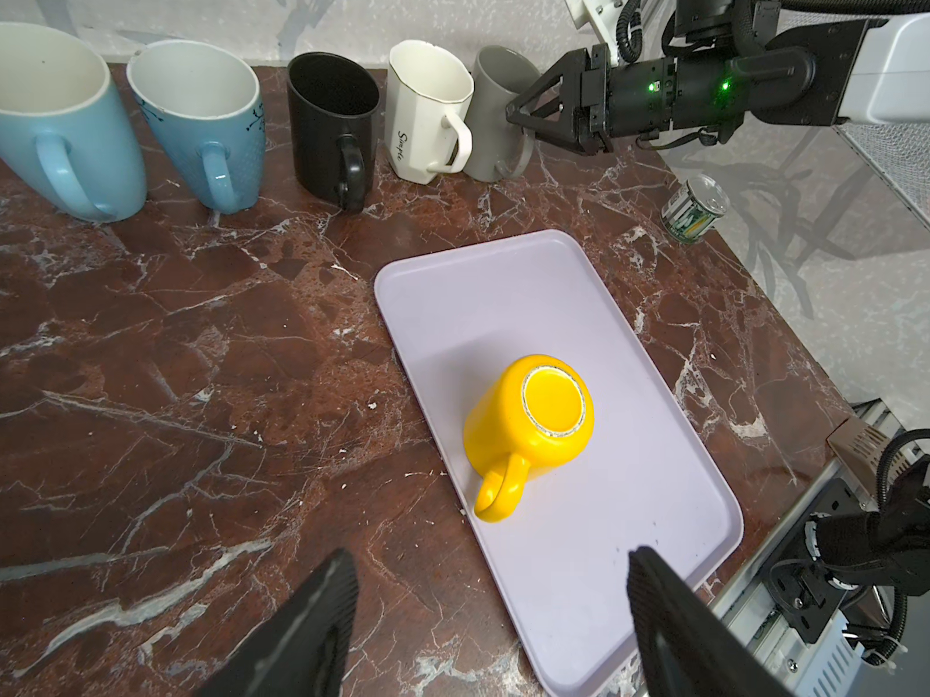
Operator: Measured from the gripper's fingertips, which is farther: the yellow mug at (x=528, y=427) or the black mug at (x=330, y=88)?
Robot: The black mug.
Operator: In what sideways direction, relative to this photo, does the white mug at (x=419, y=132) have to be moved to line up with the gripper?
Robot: Right.
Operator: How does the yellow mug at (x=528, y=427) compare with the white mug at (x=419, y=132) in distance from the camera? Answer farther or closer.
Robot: Closer.
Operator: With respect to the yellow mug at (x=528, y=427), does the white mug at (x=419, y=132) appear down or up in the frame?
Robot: Up.
